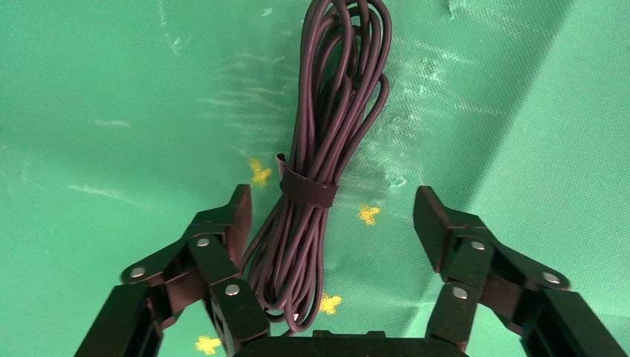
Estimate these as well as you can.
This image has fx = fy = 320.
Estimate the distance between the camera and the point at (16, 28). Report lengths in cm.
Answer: 16.4
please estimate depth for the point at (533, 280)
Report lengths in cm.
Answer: 9.7
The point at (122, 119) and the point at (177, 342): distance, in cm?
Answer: 14.3
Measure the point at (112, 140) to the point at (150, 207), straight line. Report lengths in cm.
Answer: 4.2
